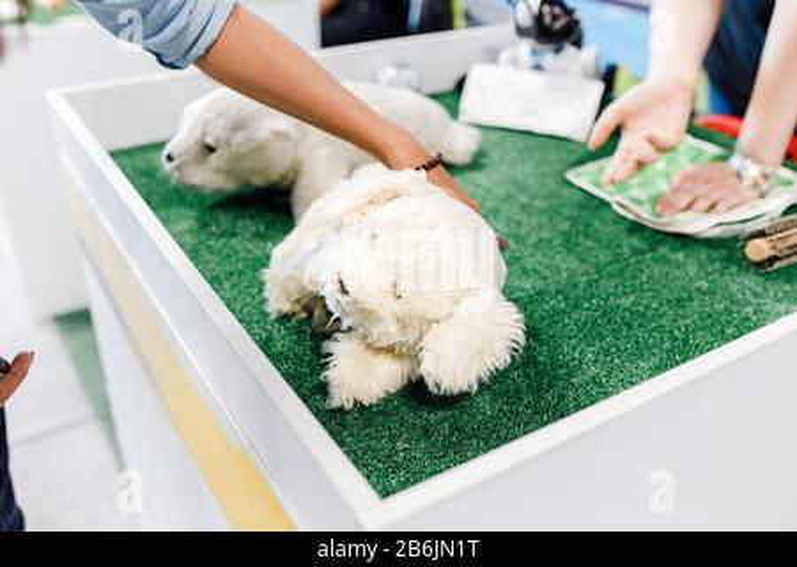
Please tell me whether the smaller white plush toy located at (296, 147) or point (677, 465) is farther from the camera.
The smaller white plush toy located at (296, 147)

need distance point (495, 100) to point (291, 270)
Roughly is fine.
Approx. 3 ft

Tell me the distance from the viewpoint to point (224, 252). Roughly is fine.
Approx. 6 ft

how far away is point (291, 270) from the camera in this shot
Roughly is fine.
Approx. 5 ft

